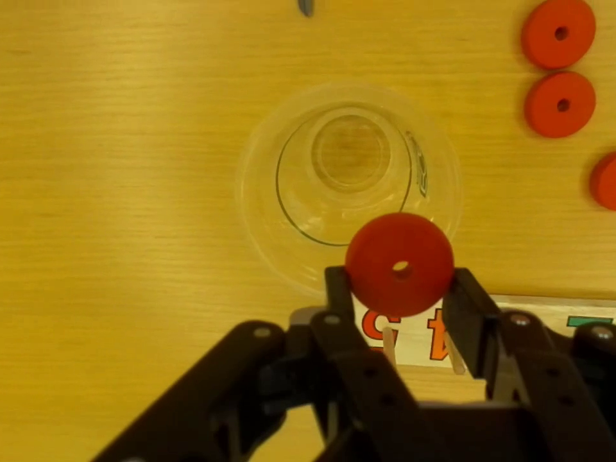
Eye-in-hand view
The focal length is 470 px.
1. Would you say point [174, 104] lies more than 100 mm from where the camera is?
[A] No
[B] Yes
[B] Yes
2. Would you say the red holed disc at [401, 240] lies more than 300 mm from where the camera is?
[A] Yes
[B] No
[B] No
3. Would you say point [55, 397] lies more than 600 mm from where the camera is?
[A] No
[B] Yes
[A] No
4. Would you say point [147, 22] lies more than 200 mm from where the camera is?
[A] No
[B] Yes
[B] Yes
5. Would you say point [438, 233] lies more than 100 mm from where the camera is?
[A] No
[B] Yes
[B] Yes
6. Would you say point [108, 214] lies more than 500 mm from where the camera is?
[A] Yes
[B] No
[B] No
